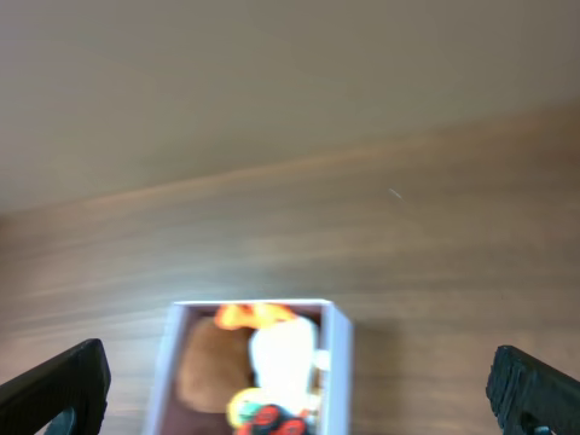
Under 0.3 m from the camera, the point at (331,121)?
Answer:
no
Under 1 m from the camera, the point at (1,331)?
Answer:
yes
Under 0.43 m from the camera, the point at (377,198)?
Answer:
no
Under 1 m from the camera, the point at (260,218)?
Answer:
yes
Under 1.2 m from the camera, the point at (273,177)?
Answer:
yes
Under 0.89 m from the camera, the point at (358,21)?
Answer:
yes
